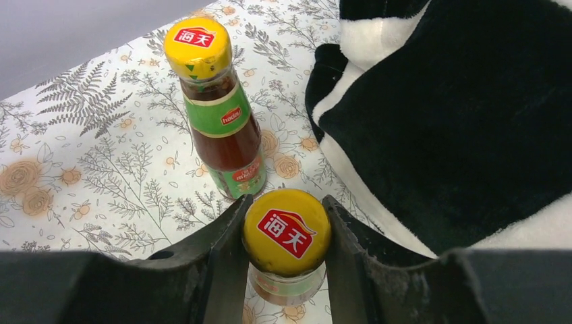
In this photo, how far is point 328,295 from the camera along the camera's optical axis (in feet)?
0.879

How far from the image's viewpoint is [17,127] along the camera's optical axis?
341 mm

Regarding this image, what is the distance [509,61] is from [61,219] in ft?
1.265

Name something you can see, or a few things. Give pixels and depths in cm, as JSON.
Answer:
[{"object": "slim sauce bottle", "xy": [287, 236], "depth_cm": 10.2}]

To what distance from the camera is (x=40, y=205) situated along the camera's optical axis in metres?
0.300

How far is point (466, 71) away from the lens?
0.150m

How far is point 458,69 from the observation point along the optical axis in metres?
0.153

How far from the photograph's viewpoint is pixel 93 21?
0.394m

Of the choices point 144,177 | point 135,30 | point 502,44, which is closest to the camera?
point 502,44

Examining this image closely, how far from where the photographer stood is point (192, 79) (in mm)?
148

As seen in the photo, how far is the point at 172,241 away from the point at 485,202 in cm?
26.4

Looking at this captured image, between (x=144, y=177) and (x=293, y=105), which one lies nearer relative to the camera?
(x=144, y=177)

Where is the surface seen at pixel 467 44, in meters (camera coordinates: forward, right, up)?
(0.148, 0.092, 0.062)

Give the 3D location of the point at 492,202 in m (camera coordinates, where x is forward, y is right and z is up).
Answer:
(0.160, 0.113, -0.020)

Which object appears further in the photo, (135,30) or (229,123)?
(135,30)

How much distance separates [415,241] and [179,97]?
1.005 ft

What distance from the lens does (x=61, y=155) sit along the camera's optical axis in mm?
325

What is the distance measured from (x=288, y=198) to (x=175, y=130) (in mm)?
272
